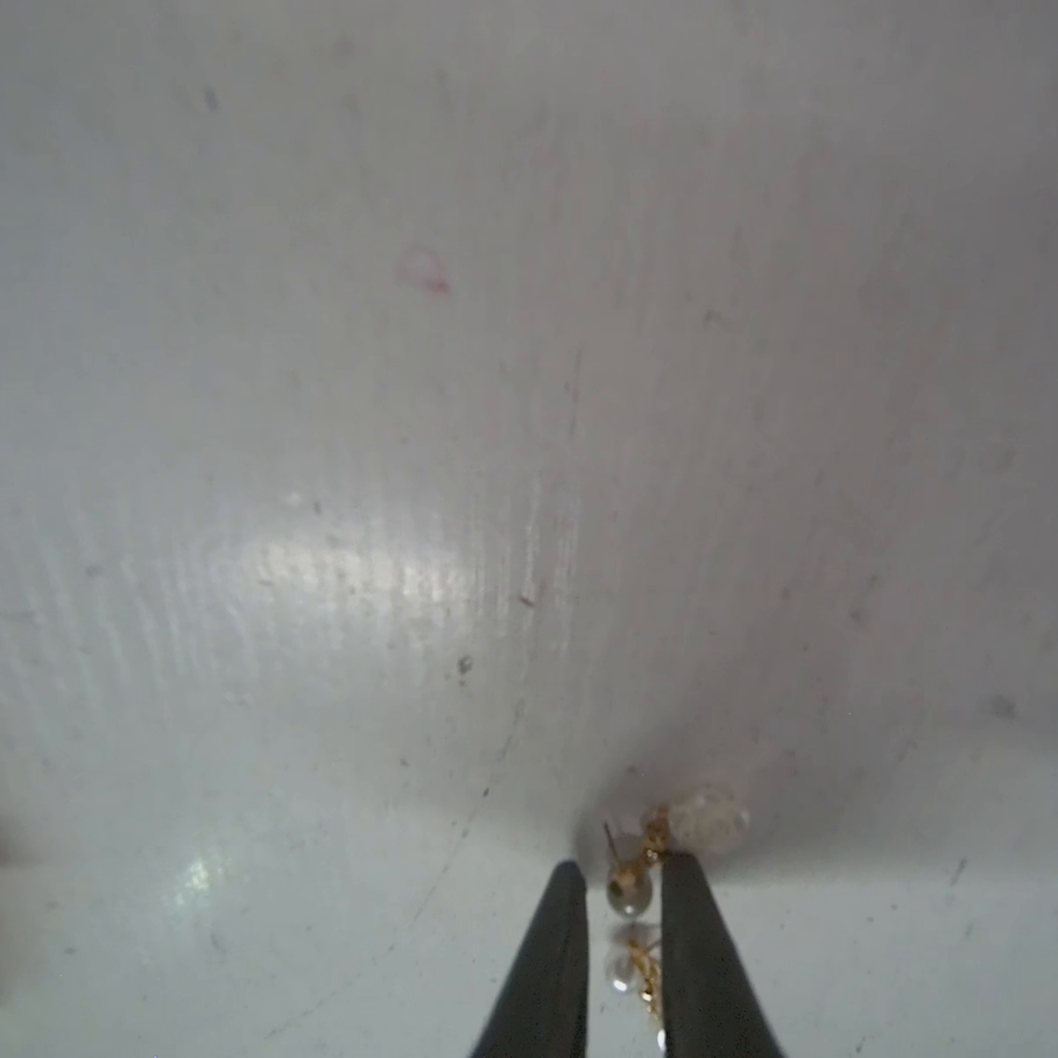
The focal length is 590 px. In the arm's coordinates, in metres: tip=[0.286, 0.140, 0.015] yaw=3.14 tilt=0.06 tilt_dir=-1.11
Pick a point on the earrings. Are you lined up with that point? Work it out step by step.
Earrings: pixel (631, 893)
Going straight down, the gripper lands at: (594, 886)
Gap right in the image: about 0.006 m
Gap up in the image: about -0.001 m
Image right, in the arm's axes = (cos(yaw), sin(yaw)) = (cos(3.14), sin(3.14)) = (-1.000, 0.002)
Image up, in the arm's axes = (-sin(yaw), cos(yaw)) = (-0.002, -1.000)
Move = gap right * image right + gap up * image up = 0.006 * (-1.000, 0.002) + (-0.001) * (-0.002, -1.000) = (-0.006, 0.001) m
New position = tip + move = (0.286, 0.140) + (-0.006, 0.001) = (0.280, 0.141) m
Distance to move = sqrt((-0.006)^2 + 0.001^2) = 0.006 m
Lined up (within 0.02 m)? 0.006 < 0.02, so yes
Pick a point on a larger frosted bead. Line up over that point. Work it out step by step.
Larger frosted bead: pixel (709, 820)
Going straight down, the gripper lands at: (594, 886)
Gap right in the image: about 0.017 m
Gap up in the image: about 0.011 m
Image right, in the arm's axes = (cos(yaw), sin(yaw)) = (cos(3.14), sin(3.14)) = (-1.000, 0.002)
Image up, in the arm's axes = (-sin(yaw), cos(yaw)) = (-0.002, -1.000)
Move = gap right * image right + gap up * image up = 0.017 * (-1.000, 0.002) + 0.011 * (-0.002, -1.000) = (-0.017, -0.011) m
New position = tip + move = (0.286, 0.140) + (-0.017, -0.011) = (0.269, 0.129) m
Distance to move = sqrt((-0.017)^2 + (-0.011)^2) = 0.02025 m
Already lined up (within 0.02 m)? 0.02025 >= 0.02, so no
